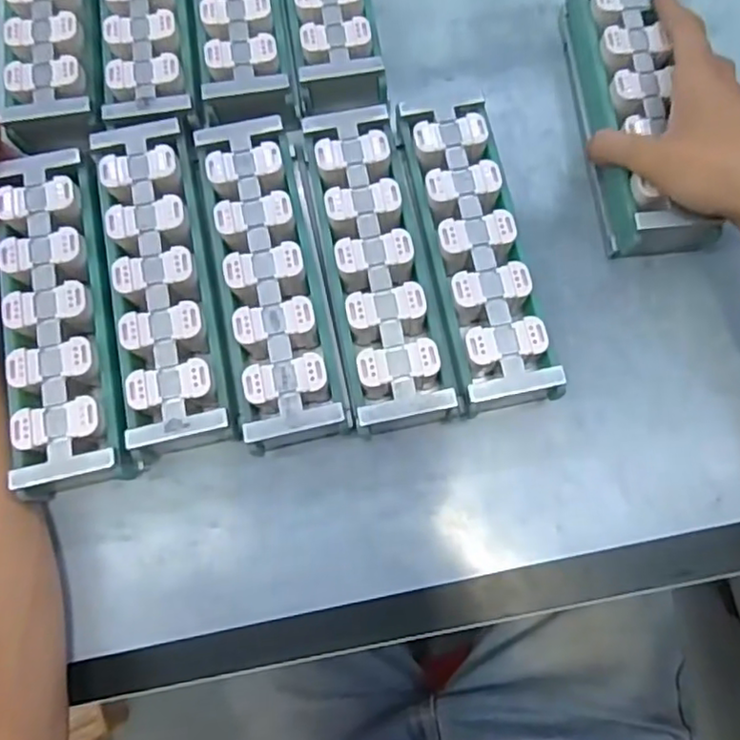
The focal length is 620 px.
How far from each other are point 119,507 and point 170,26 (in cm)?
29.6

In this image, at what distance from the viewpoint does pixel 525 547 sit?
1.162ft

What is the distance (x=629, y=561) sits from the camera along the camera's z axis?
0.37m

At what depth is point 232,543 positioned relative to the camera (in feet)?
1.19

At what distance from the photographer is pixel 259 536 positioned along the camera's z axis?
362mm

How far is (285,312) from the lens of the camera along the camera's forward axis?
342mm

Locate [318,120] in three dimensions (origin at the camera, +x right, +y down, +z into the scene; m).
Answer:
(-0.032, -0.153, 0.375)

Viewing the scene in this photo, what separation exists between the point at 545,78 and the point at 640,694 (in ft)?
1.56

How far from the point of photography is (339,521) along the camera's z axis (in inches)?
14.31

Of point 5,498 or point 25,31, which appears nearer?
point 5,498

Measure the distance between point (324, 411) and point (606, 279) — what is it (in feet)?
0.65

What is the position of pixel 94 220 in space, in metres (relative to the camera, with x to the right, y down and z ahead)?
(-0.160, -0.088, 0.367)

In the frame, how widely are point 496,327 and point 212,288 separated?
162mm

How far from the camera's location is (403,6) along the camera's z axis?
435 millimetres

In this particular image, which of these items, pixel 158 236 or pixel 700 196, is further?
pixel 158 236

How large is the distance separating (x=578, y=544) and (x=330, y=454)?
0.492ft

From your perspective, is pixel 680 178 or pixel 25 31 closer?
pixel 680 178

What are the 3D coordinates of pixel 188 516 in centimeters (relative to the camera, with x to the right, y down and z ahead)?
(-10.2, 8.2, 36.4)

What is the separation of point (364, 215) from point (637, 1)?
23.2cm

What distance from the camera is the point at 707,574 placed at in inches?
14.64

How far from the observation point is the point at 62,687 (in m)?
0.33
